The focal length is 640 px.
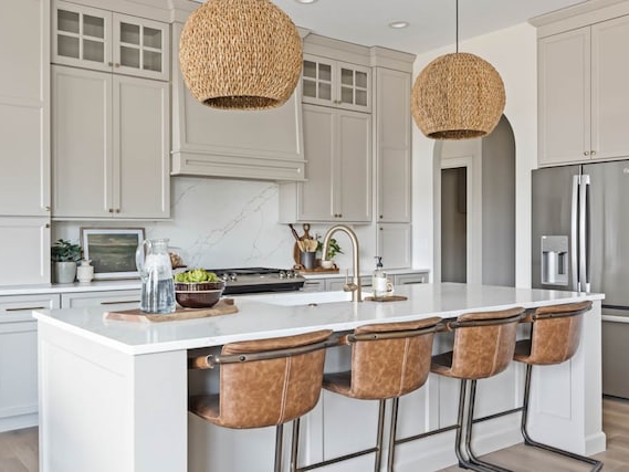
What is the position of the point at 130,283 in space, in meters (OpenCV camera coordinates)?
(-1.27, 0.33, 4.41)

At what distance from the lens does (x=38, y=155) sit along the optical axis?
4.10 meters

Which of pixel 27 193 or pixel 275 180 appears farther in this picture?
pixel 275 180

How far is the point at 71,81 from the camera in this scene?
429 cm

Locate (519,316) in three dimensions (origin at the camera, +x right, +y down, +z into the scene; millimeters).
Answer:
(945, 373, 2961)

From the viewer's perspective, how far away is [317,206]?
18.6ft

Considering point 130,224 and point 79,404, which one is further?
point 130,224

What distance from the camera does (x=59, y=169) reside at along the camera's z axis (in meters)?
4.25

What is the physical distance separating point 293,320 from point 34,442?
2136 millimetres

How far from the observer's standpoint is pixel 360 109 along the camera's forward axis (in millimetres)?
5981

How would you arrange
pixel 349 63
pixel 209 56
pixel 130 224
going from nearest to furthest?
pixel 209 56 → pixel 130 224 → pixel 349 63

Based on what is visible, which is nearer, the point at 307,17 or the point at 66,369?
the point at 66,369

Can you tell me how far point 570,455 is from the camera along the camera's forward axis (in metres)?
3.41

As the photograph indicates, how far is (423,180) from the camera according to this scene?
248 inches

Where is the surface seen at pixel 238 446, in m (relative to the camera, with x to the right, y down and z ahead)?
(-0.31, 0.84, 2.55)

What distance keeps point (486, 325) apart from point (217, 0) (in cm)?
176

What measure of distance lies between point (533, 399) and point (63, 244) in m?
3.25

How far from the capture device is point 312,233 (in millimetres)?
6024

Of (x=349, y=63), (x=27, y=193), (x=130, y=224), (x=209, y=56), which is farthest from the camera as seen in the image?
(x=349, y=63)

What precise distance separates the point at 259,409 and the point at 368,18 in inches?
156

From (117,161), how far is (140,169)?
0.60ft

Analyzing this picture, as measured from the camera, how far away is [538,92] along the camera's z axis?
5.25 metres

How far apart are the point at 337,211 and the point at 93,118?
7.59 feet
